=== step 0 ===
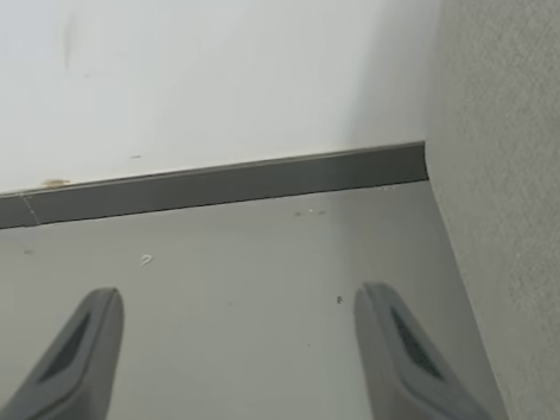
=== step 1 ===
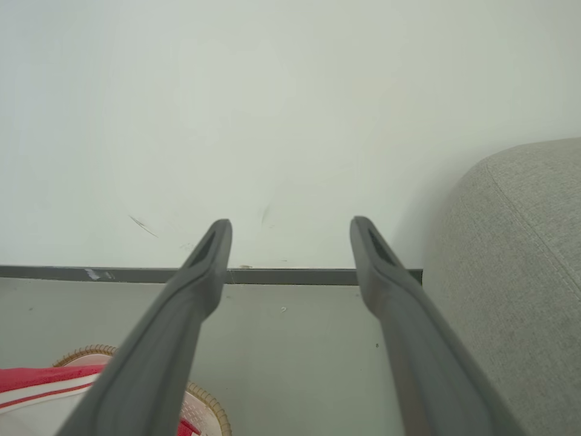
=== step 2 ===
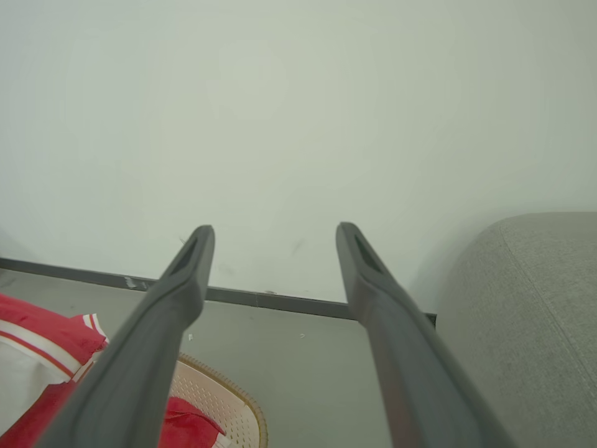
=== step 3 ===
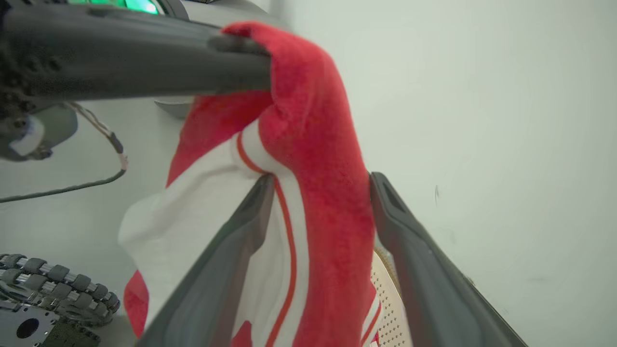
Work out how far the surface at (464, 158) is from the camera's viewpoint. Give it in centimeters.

44

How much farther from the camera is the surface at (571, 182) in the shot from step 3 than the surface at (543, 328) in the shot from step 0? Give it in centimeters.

14

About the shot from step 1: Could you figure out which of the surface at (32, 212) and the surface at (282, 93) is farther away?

surface at (32, 212)

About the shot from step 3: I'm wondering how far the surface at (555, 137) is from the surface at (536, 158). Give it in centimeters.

5

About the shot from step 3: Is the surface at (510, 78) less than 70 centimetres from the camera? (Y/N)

Y

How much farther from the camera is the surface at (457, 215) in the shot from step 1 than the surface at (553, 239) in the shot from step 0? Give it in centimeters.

11

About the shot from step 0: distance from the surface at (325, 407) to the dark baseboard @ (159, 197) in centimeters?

26

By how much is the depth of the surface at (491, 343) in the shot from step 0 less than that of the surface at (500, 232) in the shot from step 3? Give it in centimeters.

18

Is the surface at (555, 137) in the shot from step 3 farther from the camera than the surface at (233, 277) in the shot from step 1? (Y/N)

N

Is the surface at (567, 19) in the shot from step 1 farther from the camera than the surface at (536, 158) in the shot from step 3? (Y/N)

N

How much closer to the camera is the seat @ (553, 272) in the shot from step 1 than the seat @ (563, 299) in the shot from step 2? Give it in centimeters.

9

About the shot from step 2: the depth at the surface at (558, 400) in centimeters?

26

